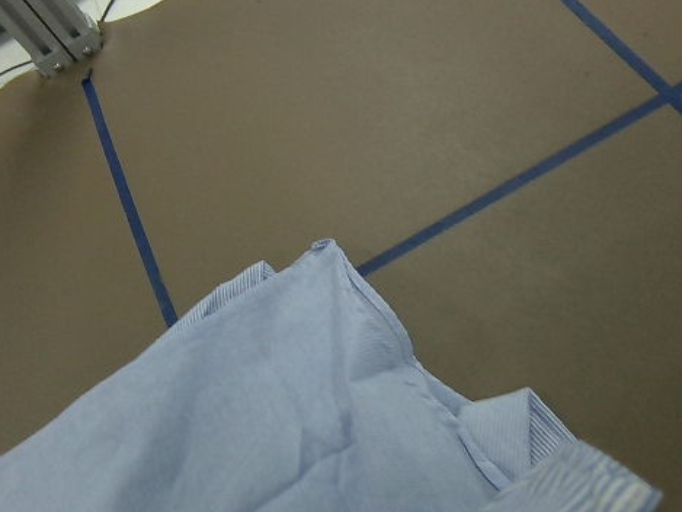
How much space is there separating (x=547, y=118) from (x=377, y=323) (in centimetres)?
19.9

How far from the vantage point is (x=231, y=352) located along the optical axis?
17.80 inches

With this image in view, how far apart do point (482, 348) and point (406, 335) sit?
0.05m

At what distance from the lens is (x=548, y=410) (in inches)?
15.27

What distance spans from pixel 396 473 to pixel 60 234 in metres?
0.36

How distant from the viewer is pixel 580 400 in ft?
1.27

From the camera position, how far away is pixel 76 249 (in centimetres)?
56.8

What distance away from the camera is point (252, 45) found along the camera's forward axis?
2.062 feet

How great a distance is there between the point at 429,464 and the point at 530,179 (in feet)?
0.69

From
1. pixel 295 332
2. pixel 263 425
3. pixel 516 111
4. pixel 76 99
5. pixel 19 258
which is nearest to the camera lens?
pixel 263 425

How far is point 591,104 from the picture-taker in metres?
0.49

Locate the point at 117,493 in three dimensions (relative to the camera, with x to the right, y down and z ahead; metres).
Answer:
(-0.146, 0.156, 0.440)

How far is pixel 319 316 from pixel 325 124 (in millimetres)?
176

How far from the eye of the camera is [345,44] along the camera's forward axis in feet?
1.95

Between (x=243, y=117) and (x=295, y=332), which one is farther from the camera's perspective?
(x=243, y=117)

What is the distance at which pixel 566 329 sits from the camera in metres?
0.41

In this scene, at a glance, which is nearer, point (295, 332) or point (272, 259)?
point (295, 332)

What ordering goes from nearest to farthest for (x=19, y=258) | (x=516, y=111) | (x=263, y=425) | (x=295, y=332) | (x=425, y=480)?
1. (x=425, y=480)
2. (x=263, y=425)
3. (x=295, y=332)
4. (x=516, y=111)
5. (x=19, y=258)

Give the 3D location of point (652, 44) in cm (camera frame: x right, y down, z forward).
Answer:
(23.1, -15.7, 49.8)

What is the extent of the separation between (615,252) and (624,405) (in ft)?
0.33

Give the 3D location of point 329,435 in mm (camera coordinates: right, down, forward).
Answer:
(-7, 113, 419)

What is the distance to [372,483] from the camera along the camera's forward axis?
0.40 meters

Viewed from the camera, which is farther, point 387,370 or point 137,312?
point 137,312
